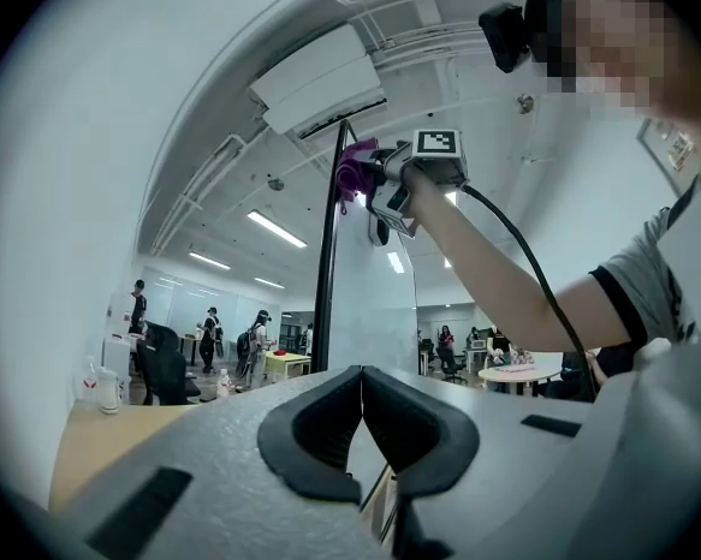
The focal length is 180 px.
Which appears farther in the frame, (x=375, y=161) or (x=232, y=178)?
(x=232, y=178)

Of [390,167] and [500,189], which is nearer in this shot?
[390,167]

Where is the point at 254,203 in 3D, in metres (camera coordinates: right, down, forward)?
(-1.874, -1.473, 3.166)

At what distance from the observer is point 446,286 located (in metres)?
4.693

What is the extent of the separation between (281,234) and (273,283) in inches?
118.76

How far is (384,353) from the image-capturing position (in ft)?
1.525

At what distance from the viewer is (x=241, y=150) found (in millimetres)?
1472

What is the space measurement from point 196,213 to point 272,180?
2945mm

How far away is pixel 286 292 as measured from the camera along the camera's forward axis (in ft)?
18.332

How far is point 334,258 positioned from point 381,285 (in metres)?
0.260

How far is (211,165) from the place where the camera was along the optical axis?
1471mm

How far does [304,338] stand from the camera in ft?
15.335

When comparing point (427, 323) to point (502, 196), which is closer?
point (502, 196)

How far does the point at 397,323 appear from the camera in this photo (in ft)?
2.148

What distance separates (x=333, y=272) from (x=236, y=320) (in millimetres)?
5485

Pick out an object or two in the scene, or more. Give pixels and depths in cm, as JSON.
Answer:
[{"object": "cloth", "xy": [357, 170], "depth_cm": 28.2}]

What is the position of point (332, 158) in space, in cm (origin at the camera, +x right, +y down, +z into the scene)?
(-25.6, -164.6, 217.8)

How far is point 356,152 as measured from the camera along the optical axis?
299mm
